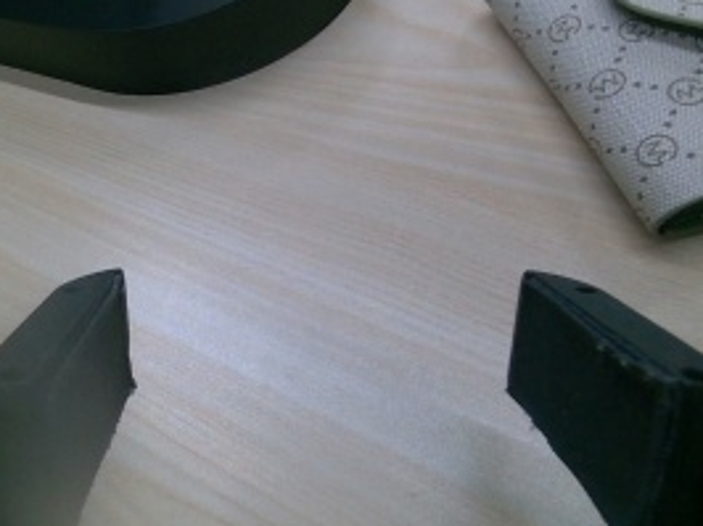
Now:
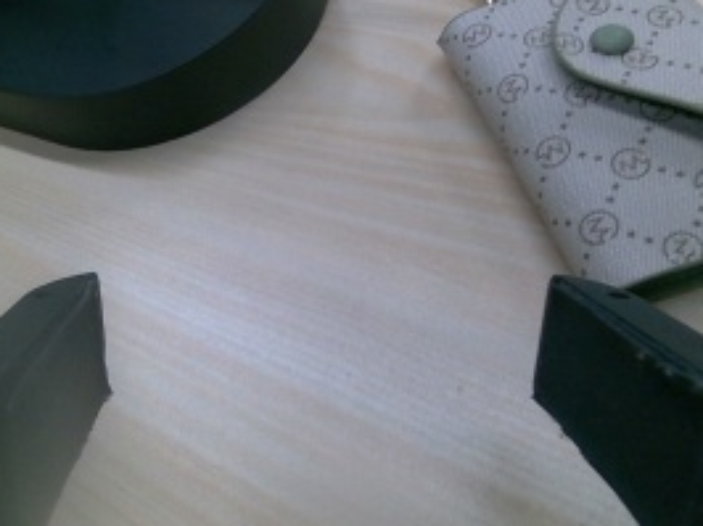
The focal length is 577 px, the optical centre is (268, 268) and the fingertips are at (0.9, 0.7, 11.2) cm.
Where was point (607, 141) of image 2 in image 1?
[663, 71]
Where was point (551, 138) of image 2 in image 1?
[604, 71]
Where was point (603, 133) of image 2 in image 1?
[659, 65]
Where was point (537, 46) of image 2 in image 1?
out of view
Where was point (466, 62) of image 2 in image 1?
[514, 8]
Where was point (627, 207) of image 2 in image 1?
[685, 131]
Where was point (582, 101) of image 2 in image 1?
[636, 37]
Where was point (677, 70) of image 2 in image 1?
out of view
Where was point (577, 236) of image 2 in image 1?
[633, 161]
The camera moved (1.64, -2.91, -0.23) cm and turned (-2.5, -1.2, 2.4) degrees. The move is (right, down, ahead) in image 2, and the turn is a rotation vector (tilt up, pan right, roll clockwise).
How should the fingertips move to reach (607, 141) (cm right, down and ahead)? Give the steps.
Match in image 1: (663, 71)
Lens distortion: small
Corrected for the turn = (663, 71) rotated by (2.5, 1.2, -2.4) degrees = (678, 22)
Parallax in y = 22 - 141 = -119 px
Pixels from centre = 22 - 268 = -246 px
Depth = (focal length × move down - pixels from centre × move ahead) / parallax = (577 × (-2.91) - (-246) × (-0.23)) / (-119) = (-1679.07 - 56.58) / (-119) = -1735.65 / (-119) = 14.6 cm
Right of the camera = (x - centre x) × depth / focal length = (607 - 268) × 14.6 / 577 = 8.6 cm
Down from the camera = (y - centre y) × depth / focal length = (141 - 268) × 14.6 / 577 = -3.2 cm
From the fingertips = (right, down, depth) - fingertips = (8.6, -3.2, 14.6) - (0.9, 0.7, 11.2) = (7.7, -3.9, 3.4) cm
Between the fingers? no
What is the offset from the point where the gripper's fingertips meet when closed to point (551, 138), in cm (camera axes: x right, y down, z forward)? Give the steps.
Match in image 1: (604, 71)
Lens distortion: small
Corrected for the turn = (604, 71) rotated by (2.5, 1.2, -2.4) degrees = (617, 25)
Parallax in y = 25 - 138 = -113 px
Pixels from centre = 25 - 268 = -243 px
Depth = (focal length × move down - pixels from centre × move ahead) / parallax = (577 × (-2.91) - (-243) × (-0.23)) / (-113) = (-1679.07 - 55.89) / (-113) = -1734.96 / (-113) = 15.4 cm
Right of the camera = (x - centre x) × depth / focal length = (551 - 268) × 15.4 / 577 = 7.6 cm
Down from the camera = (y - centre y) × depth / focal length = (138 - 268) × 15.4 / 577 = -3.5 cm
From the fingertips = (right, down, depth) - fingertips = (7.6, -3.5, 15.4) - (0.9, 0.7, 11.2) = (6.7, -4.2, 4.2) cm
Between the fingers? no
